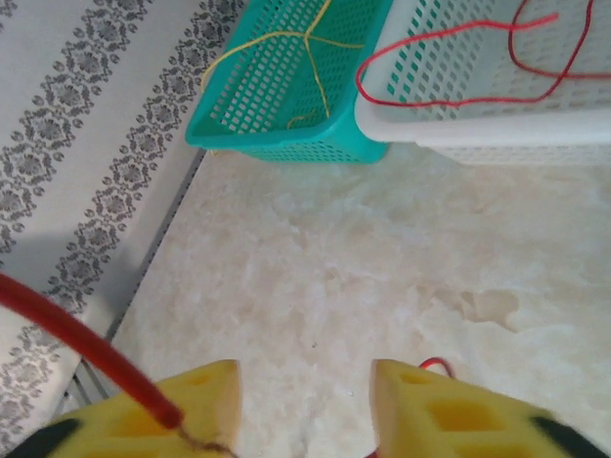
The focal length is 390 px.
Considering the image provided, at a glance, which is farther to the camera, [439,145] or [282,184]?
[282,184]

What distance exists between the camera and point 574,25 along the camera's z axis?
1.005 feet

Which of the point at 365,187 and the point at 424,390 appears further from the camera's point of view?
the point at 365,187

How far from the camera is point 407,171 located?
0.36m

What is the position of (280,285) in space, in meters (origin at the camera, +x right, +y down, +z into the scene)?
(-0.027, 0.061, 0.413)

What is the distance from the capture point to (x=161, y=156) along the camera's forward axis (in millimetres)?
687

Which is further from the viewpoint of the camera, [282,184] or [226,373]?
[282,184]

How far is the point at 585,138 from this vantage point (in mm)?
175

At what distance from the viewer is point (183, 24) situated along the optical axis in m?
0.67

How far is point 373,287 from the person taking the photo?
0.34 m

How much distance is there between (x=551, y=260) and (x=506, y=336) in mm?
59

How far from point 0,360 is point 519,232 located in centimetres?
70.9

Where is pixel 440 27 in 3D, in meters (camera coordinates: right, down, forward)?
(0.112, -0.167, 0.319)

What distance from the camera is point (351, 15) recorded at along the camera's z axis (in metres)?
0.53

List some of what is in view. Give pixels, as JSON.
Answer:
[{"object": "yellow cable", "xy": [283, 34]}]

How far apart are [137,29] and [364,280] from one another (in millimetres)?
568

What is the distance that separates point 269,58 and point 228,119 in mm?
107

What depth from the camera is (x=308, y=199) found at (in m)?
0.44
